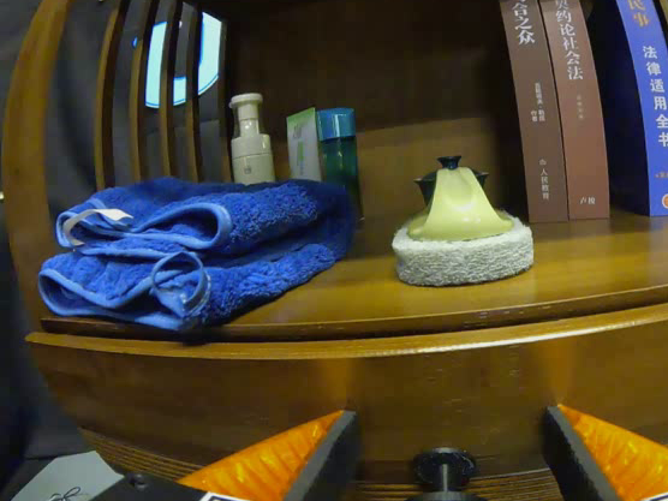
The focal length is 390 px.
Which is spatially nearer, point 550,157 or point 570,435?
point 570,435

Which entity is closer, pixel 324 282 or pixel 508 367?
pixel 508 367

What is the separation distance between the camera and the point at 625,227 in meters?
0.230

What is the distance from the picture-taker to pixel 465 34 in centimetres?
41.7

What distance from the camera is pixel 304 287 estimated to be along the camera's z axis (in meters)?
0.219

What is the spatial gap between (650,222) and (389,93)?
1.179ft

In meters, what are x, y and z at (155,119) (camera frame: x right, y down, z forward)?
(-0.200, -0.153, 0.366)

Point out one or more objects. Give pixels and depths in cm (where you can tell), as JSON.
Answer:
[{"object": "drawer", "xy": [454, 387], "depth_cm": 12.5}, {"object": "countertop", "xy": [634, 260], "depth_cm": 15.6}, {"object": "knob", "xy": [445, 489]}]

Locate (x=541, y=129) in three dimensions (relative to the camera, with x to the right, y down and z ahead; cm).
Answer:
(16.4, -11.8, 27.7)

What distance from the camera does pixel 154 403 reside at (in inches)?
6.63

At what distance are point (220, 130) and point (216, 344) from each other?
1.367 feet

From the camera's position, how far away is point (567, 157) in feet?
0.907

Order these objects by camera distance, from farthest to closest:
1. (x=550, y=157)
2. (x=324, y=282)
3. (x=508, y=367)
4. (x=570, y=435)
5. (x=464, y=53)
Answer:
(x=464, y=53) > (x=550, y=157) > (x=324, y=282) > (x=508, y=367) > (x=570, y=435)

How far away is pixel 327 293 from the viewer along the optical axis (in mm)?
201

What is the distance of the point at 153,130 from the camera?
14.25 inches

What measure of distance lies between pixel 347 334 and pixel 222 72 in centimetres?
49.0

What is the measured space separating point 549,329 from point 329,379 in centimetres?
8.2

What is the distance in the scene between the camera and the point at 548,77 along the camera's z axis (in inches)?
10.23
